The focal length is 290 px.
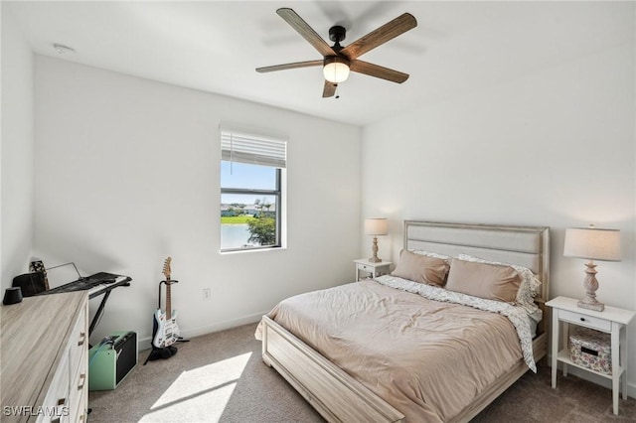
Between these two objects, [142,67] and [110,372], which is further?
[142,67]

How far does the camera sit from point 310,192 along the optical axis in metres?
4.07

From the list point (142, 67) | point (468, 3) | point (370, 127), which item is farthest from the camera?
point (370, 127)

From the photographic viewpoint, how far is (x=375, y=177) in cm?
439

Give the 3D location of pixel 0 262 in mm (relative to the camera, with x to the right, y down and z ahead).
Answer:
(-1909, 308, 1743)

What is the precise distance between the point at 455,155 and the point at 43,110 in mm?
4036

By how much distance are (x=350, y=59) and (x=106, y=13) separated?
164 centimetres

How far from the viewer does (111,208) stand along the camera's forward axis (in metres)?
2.72

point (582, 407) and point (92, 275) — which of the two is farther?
point (92, 275)

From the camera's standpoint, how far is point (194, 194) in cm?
316

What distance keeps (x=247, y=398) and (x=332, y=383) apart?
780mm

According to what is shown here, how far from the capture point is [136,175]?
284cm

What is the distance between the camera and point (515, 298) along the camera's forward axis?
2480 millimetres

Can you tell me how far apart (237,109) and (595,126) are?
3.46 metres

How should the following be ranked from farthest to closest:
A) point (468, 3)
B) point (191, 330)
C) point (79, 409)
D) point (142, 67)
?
point (191, 330) → point (142, 67) → point (468, 3) → point (79, 409)

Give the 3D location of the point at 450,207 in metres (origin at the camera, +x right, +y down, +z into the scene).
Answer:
(1.57, -0.05, 3.44)

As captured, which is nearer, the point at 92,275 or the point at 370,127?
the point at 92,275

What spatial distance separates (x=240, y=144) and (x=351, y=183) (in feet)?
5.98

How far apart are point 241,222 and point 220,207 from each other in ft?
1.33

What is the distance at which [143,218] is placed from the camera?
2875 mm

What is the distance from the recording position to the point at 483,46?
2.27 m

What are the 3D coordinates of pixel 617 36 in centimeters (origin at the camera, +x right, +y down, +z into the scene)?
(224, -131, 217)

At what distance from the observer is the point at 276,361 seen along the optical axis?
243 centimetres
